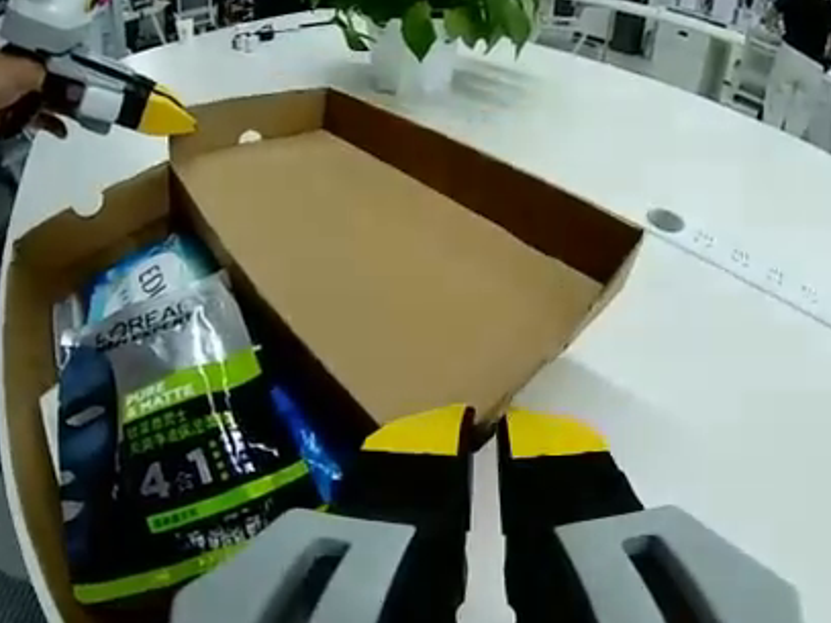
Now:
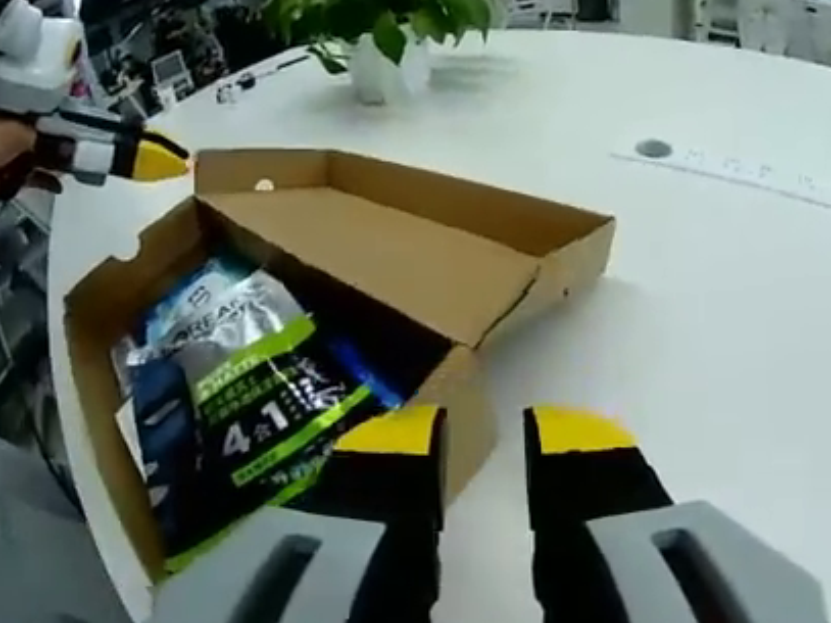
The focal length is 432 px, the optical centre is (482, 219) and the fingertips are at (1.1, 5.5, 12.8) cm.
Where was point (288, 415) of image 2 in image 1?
[215, 471]
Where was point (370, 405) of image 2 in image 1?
[305, 484]
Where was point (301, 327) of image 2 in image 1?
[245, 364]
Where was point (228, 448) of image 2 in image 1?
[147, 487]
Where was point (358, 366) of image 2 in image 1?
[299, 431]
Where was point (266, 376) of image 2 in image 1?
[198, 416]
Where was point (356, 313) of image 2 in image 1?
[302, 370]
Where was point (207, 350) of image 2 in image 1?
[142, 358]
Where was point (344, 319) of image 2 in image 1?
[290, 371]
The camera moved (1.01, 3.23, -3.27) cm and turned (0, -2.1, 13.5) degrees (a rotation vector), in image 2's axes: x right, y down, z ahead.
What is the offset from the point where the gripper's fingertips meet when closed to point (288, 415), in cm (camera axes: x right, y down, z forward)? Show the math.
Same point in image 1: (215, 471)
Lens distortion: too large to triangulate
Depth ≈ 15.3 cm
Right of the camera ≈ -8.1 cm
Down from the camera ≈ 8.2 cm
Offset = (right, down, depth) - fingertips = (-8.1, 8.2, 15.3) - (1.1, 5.5, 12.8) = (-9.2, 2.7, 2.5) cm
Would the fingertips close on that exact spot? no
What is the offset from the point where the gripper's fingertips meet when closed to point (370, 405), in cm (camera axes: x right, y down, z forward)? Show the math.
Same point in image 1: (305, 484)
Lens distortion: too large to triangulate
Depth ≈ 15.7 cm
Right of the camera ≈ -4.5 cm
Down from the camera ≈ 7.4 cm
Offset = (right, down, depth) - fingertips = (-4.5, 7.4, 15.7) - (1.1, 5.5, 12.8) = (-5.6, 1.9, 2.9) cm
Would the fingertips close on that exact spot? no
